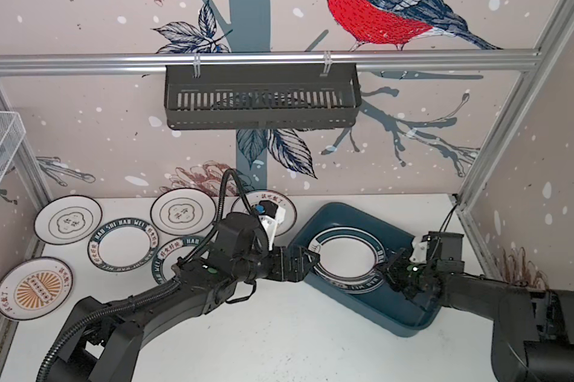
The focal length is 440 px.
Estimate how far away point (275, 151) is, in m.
1.16
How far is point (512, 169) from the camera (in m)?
1.06
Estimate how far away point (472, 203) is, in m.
1.24
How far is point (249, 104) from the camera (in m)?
1.06
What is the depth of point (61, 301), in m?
1.01
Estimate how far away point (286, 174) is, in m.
1.21
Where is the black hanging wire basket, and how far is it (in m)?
(196, 97), 0.953 m
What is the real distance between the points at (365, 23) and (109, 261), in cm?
79.5
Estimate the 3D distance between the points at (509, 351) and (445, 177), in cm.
78.8
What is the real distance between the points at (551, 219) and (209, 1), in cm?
83.8
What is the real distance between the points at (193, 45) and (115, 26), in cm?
16.4
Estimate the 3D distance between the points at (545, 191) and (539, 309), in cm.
48.8
